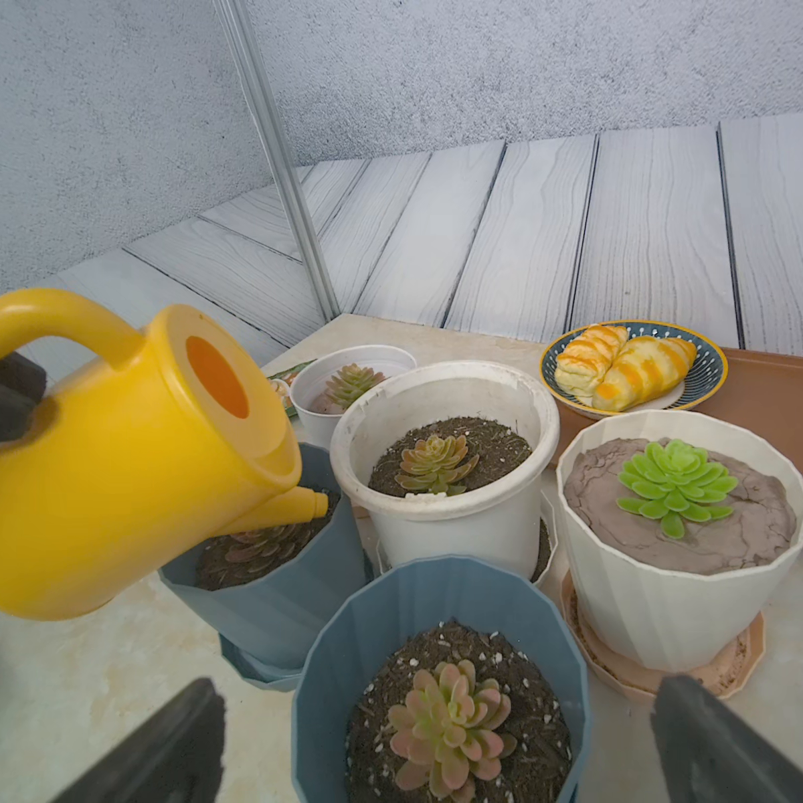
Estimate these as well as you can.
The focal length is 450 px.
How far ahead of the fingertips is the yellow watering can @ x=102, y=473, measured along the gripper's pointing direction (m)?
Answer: 0.084m
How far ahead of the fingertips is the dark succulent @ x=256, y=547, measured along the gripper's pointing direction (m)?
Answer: 0.184m
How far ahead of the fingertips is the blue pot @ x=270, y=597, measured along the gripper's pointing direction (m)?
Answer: 0.141m
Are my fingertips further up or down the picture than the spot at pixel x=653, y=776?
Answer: up
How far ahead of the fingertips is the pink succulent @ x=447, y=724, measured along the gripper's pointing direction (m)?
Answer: 0.073m
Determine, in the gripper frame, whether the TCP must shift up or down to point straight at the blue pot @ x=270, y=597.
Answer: down
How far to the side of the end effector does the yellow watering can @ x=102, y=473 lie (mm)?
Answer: 133mm to the left
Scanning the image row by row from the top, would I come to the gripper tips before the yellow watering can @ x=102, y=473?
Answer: no
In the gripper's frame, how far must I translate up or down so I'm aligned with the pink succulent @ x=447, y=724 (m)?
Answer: 0.129m down
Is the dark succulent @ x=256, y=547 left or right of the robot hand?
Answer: left
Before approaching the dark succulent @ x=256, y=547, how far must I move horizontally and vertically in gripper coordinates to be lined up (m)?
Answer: 0.133m to the left and 0.123m down
